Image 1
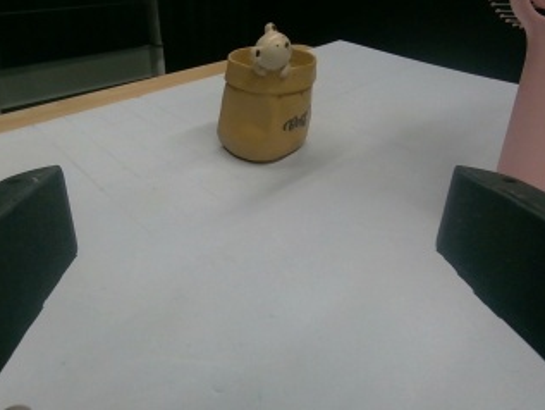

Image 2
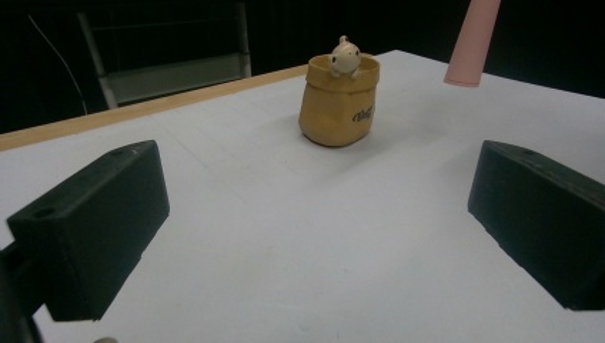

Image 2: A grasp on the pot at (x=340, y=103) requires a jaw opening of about 7.4 cm.
